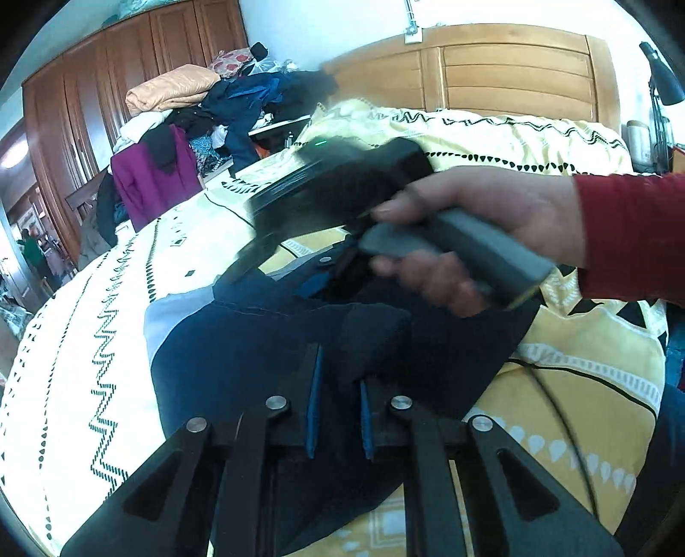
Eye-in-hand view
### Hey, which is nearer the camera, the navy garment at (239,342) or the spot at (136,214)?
navy garment at (239,342)

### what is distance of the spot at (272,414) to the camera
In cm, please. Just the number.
7.2

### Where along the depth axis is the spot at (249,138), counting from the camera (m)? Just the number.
1.138

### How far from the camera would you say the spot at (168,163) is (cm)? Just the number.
107.8

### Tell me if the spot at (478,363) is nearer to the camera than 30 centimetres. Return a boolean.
true

